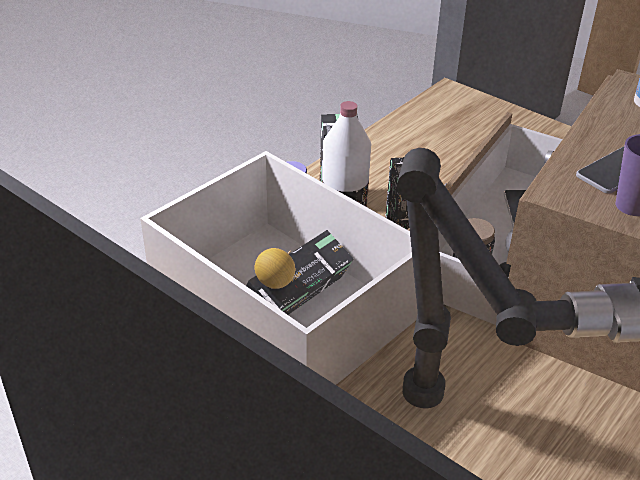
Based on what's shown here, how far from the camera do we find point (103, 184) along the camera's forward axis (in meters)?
2.967

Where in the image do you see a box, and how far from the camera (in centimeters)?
(309, 273), 151.4 centimeters

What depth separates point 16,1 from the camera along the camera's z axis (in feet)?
13.559

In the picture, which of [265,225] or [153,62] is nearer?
[265,225]

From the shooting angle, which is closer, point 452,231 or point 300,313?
point 452,231

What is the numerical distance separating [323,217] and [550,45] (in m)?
1.743

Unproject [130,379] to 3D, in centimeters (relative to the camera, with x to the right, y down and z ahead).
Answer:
(-24.3, 17.9, 109.5)

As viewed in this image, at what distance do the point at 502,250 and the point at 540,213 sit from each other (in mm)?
358

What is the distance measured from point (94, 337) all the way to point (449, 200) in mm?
496

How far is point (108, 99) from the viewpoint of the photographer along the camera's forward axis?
11.224 ft

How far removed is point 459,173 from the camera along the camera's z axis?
165.2 centimetres

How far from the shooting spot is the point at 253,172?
5.362ft

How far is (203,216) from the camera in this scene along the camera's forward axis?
158.4 cm

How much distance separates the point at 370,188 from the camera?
6.069 ft

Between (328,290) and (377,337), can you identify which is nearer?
(377,337)

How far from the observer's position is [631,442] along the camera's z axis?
1333 millimetres

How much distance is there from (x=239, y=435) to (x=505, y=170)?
3.674ft

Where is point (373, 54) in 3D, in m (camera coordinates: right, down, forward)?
(0.236, -0.818, 3.769)
